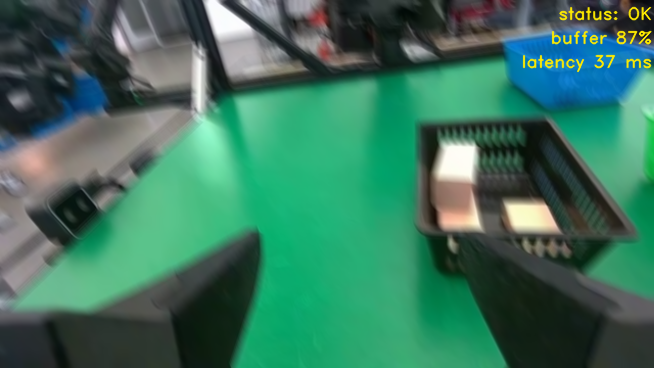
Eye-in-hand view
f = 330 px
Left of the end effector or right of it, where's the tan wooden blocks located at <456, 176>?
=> Right
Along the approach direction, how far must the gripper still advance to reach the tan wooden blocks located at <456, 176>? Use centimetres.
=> 12.7 cm
